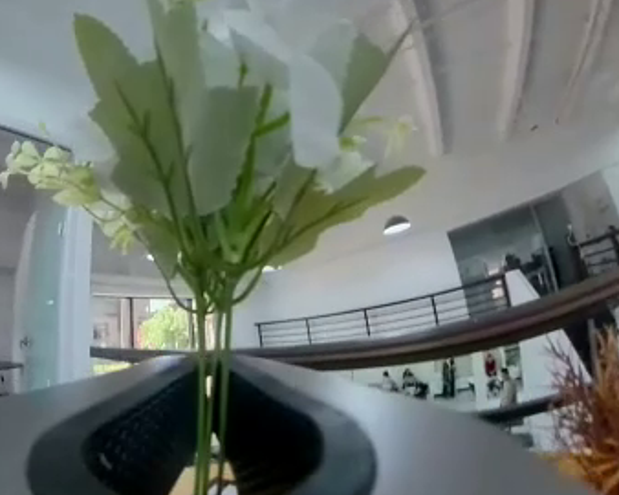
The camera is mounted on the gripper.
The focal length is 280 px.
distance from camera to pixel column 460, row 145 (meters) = 5.499
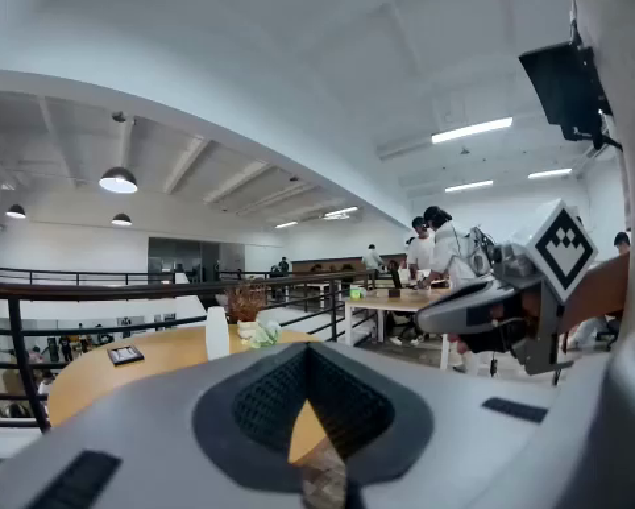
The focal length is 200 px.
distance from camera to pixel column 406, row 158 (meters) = 4.161
